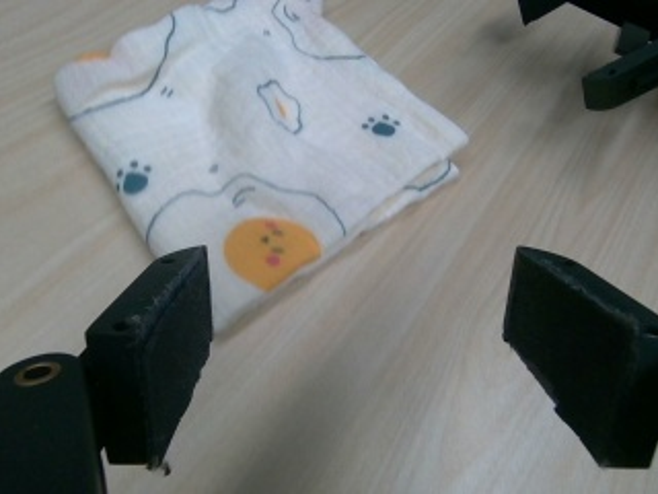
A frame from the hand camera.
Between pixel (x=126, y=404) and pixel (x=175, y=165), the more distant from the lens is pixel (x=175, y=165).
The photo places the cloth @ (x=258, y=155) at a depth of 0.19 m.
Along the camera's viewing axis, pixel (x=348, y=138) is 0.21 m out.
